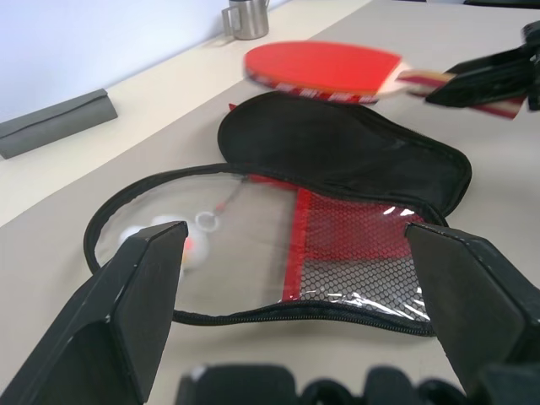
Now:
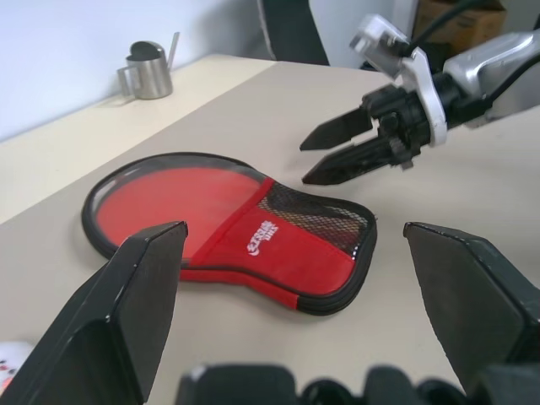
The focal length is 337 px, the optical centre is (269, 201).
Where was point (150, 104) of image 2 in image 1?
[247, 44]
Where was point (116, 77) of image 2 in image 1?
[220, 17]
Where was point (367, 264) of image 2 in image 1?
[461, 190]
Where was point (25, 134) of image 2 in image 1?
[144, 72]
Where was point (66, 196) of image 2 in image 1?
[185, 123]
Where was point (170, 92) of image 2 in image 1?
[266, 32]
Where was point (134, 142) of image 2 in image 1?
[237, 79]
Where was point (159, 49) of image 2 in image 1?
out of view
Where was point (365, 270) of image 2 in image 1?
[459, 195]
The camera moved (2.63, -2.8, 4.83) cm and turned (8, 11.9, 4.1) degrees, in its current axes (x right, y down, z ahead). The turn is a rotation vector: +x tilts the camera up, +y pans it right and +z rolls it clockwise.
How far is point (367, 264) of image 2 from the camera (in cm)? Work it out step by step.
In image 1: (461, 190)
Lens distortion: small
Corrected for the turn = (461, 190) rotated by (-8, -11.9, -4.1) degrees = (378, 226)
Shift in y = 226 - 264 = -38 px
Pixels from centre = 226 - 201 = 25 px
Depth = (focal length × move down - pixels from centre × move ahead) / shift = (337 × (-2.8) - 25 × 4.83) / (-38) = (-943.6 - 120.75) / (-38) = -1064.35 / (-38) = 28.0 cm
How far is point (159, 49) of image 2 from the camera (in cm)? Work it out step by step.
In image 1: out of view, so can't triangulate
Depth by eye ≈ 68.8 cm
